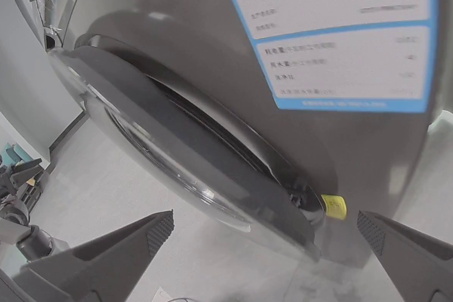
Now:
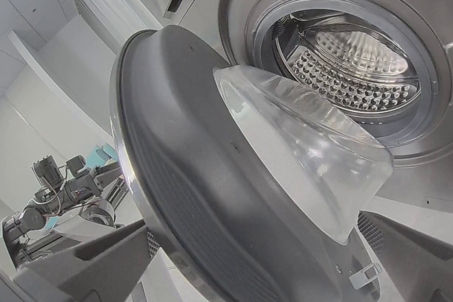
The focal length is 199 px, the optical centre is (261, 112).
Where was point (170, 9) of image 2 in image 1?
[50, 48]
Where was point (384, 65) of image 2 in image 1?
hidden
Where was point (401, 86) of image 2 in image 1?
hidden
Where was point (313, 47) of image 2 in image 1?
hidden
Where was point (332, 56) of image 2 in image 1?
hidden
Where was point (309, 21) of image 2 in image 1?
hidden
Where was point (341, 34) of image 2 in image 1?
hidden
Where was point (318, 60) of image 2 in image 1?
hidden
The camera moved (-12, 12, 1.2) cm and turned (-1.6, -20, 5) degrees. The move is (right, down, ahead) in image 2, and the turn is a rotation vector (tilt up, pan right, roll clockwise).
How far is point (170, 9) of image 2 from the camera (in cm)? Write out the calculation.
In image 1: (50, 48)
Lens distortion: too large to triangulate
Depth ≈ 38.7 cm
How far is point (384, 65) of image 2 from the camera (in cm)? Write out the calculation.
In image 1: hidden, so can't triangulate
Depth ≈ 50.3 cm
